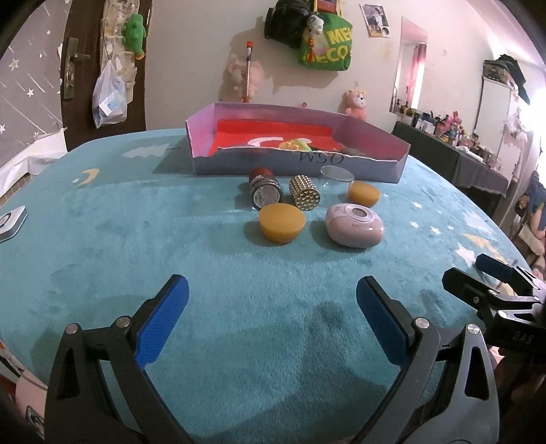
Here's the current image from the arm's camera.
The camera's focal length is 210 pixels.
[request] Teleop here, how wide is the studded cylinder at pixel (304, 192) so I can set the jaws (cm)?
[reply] 2.5 centimeters
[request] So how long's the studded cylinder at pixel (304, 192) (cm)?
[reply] 3.8 centimeters
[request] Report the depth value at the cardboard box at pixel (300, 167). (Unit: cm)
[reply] 25.4 centimeters
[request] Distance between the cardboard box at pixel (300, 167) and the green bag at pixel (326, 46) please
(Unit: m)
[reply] 1.119 meters
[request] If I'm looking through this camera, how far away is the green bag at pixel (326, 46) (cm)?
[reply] 86.0 centimeters
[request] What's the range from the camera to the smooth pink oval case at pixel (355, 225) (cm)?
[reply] 15.4 centimeters
